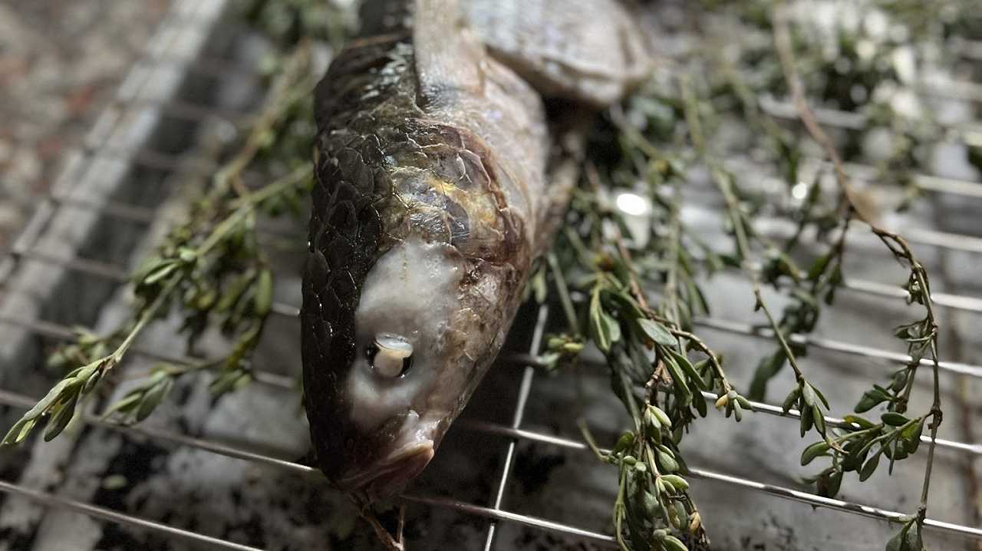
Distance of the green leaf at column 602, row 325 from the lens, in cm? Format: JSON
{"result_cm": 29.6}
How far apart are the green leaf at column 602, row 325 and the spot at column 629, row 355 in real space, point to point, in cm? Format: JSON
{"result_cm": 1.3}
Estimate the camera's range to the spot at column 722, row 426. I need it in cm. Format: JSON
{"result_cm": 33.4}
Seen from the camera, which is farther off, the spot at column 250, row 311 or the spot at column 144, row 196? Format: JSON
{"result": "spot at column 144, row 196"}
Based on this photo, what's the distance between the spot at column 250, row 311 and the spot at column 722, row 426, in cm? Format: JSON
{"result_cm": 13.4}
what is distance of the spot at column 629, row 355 to the camera
I need it in cm. Format: JSON
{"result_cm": 30.3}
